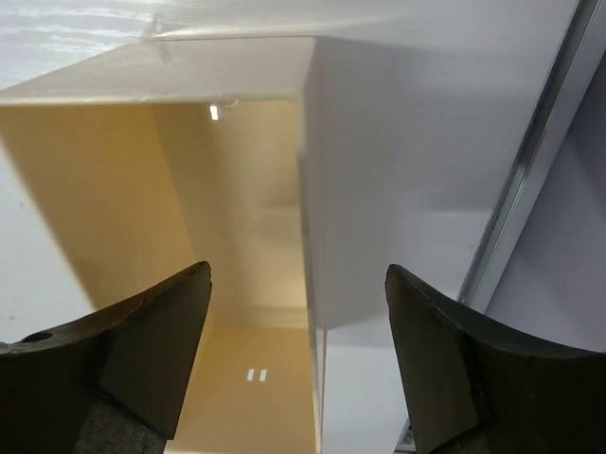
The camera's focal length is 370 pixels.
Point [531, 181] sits 6.5 inches from the camera.
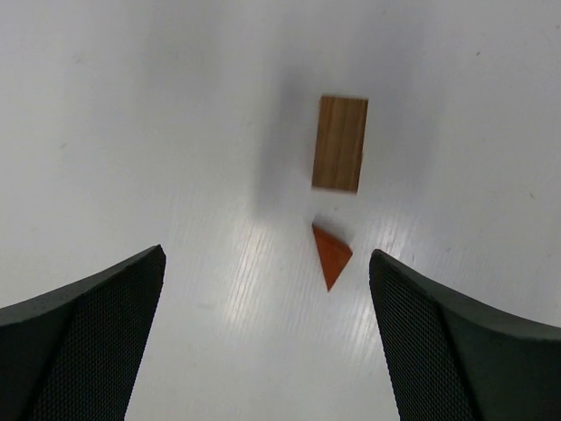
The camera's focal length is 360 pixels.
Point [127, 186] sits 13.6 inches from the camera.
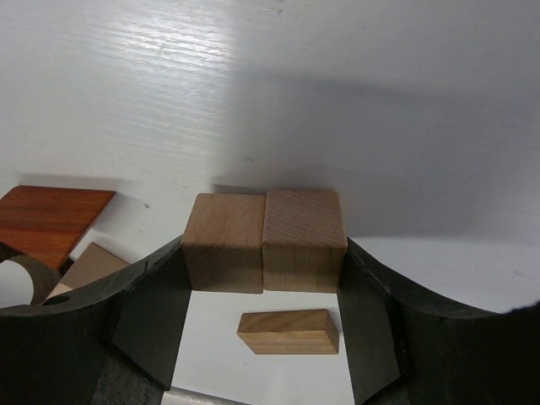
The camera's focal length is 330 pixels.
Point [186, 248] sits 4.9 inches from the camera.
